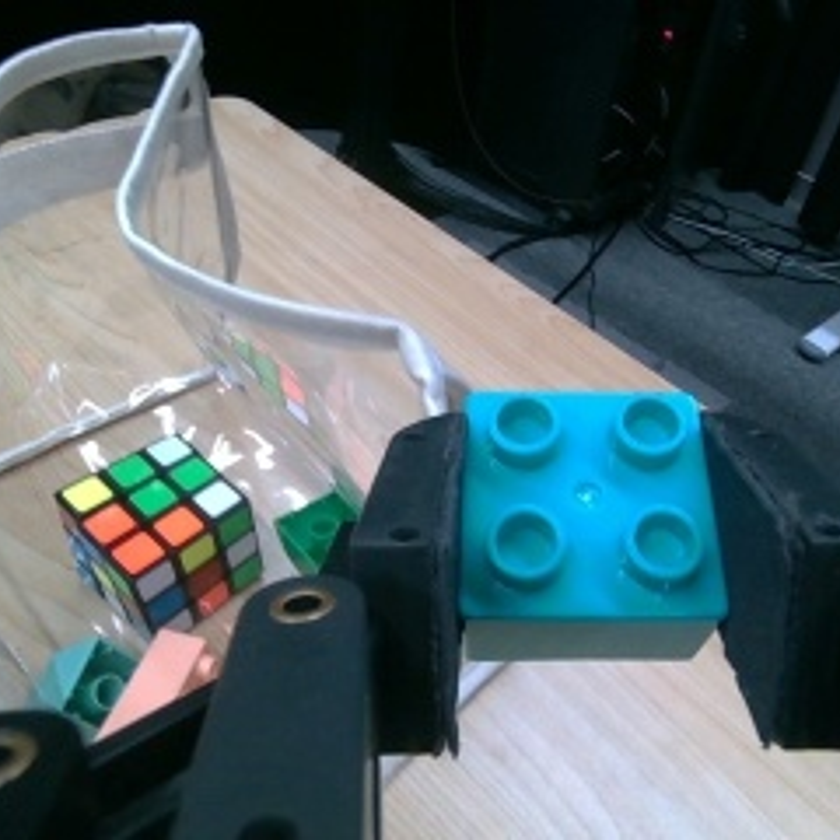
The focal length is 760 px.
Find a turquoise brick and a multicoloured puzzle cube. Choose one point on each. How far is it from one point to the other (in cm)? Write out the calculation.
Turquoise brick: at (593, 572), depth ≈ 9.1 cm
Multicoloured puzzle cube: at (159, 519), depth ≈ 30.2 cm
Difference across the image ≈ 15.2 cm
Depth difference = 30.2 - 9.1 = 21.1 cm
Straight-line distance = √(difference across the image² + depth difference²) = √(15.2² + 21.1²) = 26.0 cm
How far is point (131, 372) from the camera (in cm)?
43.0
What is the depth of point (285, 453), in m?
0.409
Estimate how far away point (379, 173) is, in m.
1.743
